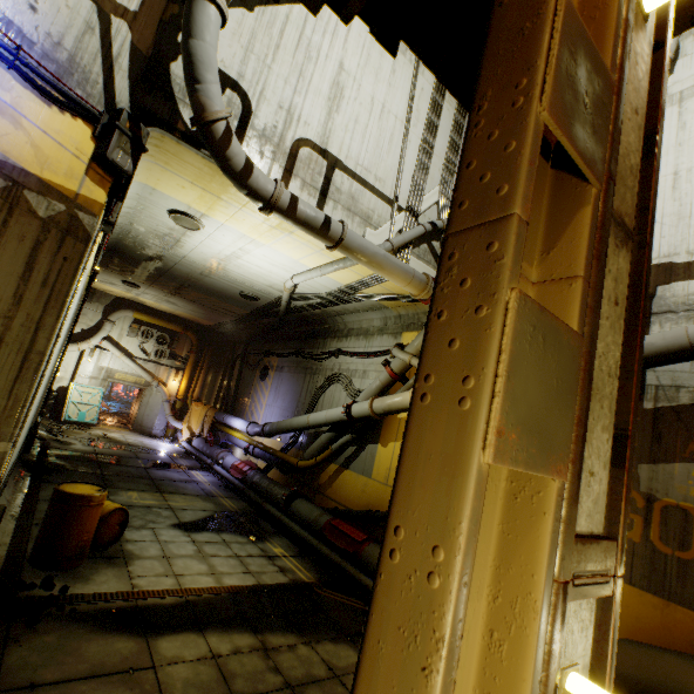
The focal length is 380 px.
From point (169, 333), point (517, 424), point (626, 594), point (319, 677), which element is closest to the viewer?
point (517, 424)

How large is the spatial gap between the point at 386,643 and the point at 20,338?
576cm

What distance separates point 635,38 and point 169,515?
1132cm

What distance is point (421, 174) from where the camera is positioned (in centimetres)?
929

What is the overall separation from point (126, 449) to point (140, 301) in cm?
886

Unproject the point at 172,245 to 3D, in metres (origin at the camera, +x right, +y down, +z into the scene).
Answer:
(-5.19, -3.01, 11.01)

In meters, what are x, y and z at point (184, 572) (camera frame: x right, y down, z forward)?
(-3.01, 4.16, 6.80)

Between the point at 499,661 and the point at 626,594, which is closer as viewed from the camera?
the point at 499,661

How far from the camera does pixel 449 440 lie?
1005mm

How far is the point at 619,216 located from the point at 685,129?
8.48 m

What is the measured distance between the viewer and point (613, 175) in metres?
1.55

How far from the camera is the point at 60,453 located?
1275cm

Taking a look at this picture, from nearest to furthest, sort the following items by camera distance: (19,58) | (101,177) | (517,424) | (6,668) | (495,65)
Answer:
(517,424), (495,65), (6,668), (19,58), (101,177)

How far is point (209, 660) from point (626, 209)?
6335mm

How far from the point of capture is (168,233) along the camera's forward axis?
1020 cm

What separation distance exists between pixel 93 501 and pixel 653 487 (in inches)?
360

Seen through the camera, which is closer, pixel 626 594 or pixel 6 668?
pixel 6 668

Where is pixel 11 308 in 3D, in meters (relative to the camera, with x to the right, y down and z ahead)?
(-4.19, -0.47, 4.55)

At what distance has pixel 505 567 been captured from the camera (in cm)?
121

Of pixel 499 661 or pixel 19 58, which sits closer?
pixel 499 661

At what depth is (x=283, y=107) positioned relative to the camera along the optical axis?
718cm

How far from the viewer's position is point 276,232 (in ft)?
28.4

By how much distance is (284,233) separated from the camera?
8.61 metres
